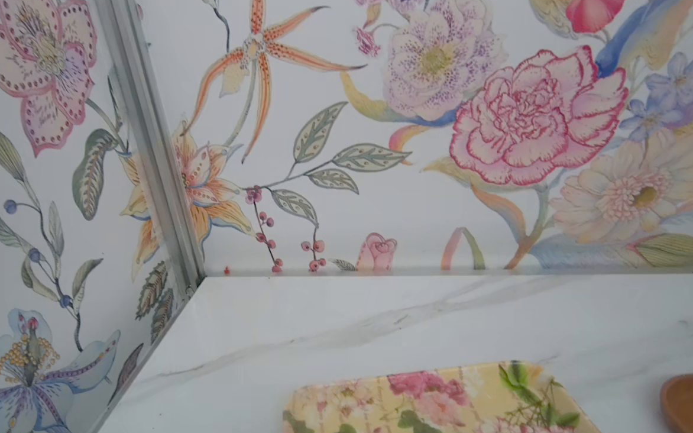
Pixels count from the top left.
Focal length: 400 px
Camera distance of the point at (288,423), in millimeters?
Looks like 303 millimeters.

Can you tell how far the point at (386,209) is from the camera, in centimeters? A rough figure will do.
Its depth is about 52 centimeters.

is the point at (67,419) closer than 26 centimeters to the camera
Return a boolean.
False

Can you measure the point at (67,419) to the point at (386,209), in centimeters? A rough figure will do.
My estimate is 43 centimeters.

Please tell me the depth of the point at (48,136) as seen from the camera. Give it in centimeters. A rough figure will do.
36 centimeters or so.

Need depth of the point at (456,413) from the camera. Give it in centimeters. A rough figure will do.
Around 32 centimeters.

